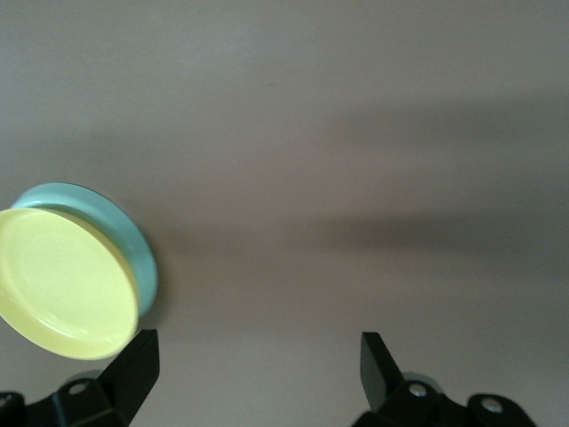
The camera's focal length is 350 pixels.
In the left-right direction, how far is the green plate at (135,242) from the fingers?
a) right 6 inches
b) left 6 inches
Answer:
b
Is the yellow plate at (62,286) left or right of the gripper, and by how much?
a) left 9 inches
b) right 9 inches
Answer:
a
What is the remaining forward travel for the fingers to reach the yellow plate at (62,286)?
a) 12 inches
b) 18 inches
c) 8 inches
Answer:
c
Given the gripper's current pointing direction, how far ahead of the fingertips is the green plate at (135,242)?
a) 7 inches
b) 5 inches
Answer:
a
